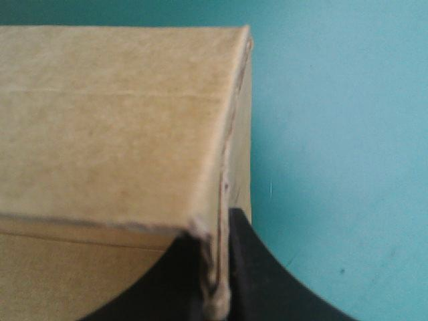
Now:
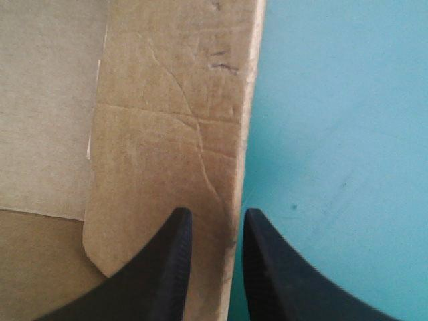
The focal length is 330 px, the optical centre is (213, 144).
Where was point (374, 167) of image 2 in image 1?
[424, 238]
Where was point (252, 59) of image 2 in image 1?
moved
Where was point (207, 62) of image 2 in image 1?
moved
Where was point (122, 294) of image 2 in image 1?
on the gripper
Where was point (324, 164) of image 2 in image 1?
[373, 230]
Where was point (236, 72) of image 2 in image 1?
moved
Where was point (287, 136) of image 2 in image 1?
[337, 198]
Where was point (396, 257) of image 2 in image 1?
out of view
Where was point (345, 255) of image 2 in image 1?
out of view
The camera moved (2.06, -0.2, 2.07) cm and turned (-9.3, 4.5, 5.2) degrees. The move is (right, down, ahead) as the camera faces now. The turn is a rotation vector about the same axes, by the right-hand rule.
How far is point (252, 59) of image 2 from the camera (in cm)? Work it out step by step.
Same point in image 1: it moved, so can't triangulate
Depth by eye ≈ 11.5 cm
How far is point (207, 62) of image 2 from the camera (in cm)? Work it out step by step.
Same point in image 1: it moved, so can't triangulate
Depth by eye ≈ 12.9 cm
